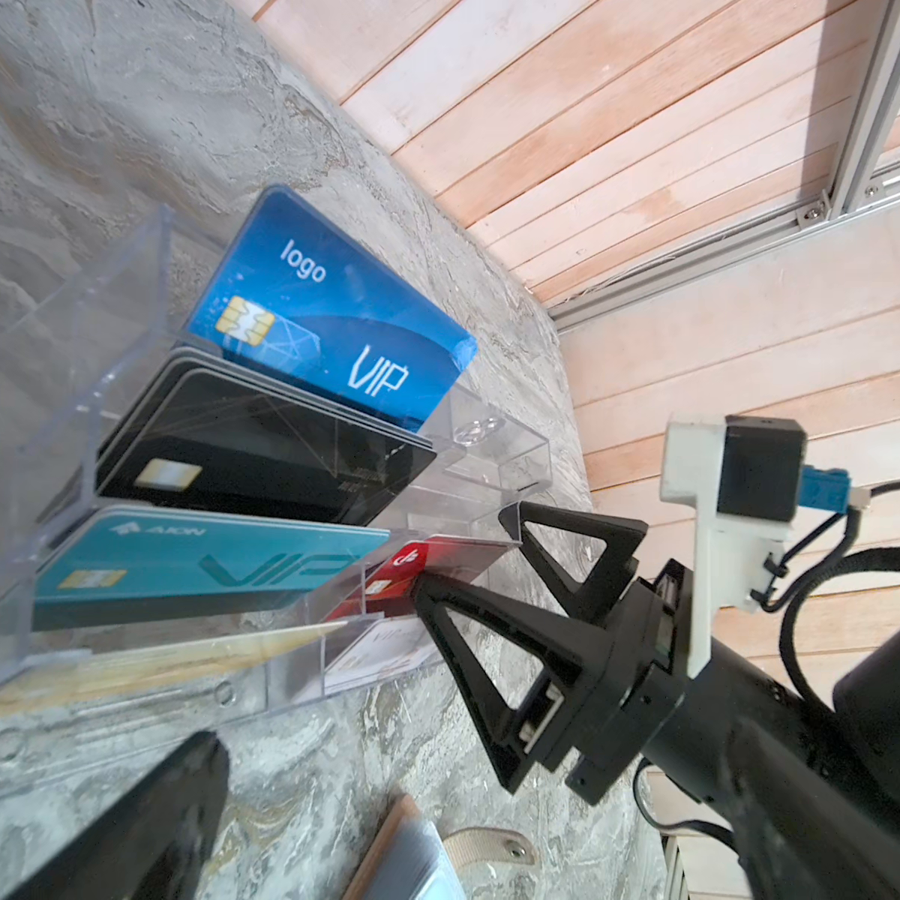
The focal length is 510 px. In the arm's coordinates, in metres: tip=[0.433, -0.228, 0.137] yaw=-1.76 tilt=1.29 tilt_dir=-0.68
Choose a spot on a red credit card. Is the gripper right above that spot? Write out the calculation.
Red credit card: pixel (382, 595)
Where the gripper would land: (107, 775)
Gap right in the image ≈ 0.058 m
Gap up in the image ≈ 0.057 m
Image right, in the arm's axes = (cos(yaw), sin(yaw)) = (cos(-1.76), sin(-1.76)) = (-0.188, -0.982)
Image up, in the arm's axes = (-sin(yaw), cos(yaw)) = (0.982, -0.188)
Move = gap right × image right + gap up × image up = 0.058 × (-0.188, -0.982) + 0.057 × (0.982, -0.188) = (0.045, -0.068) m
New position = tip + move = (0.433, -0.228) + (0.045, -0.068) = (0.478, -0.296) m
Distance to move = √(0.045² + (-0.068)²) = 0.082 m
Lined up (within 0.02 m)? 0.082 ≥ 0.02, so no
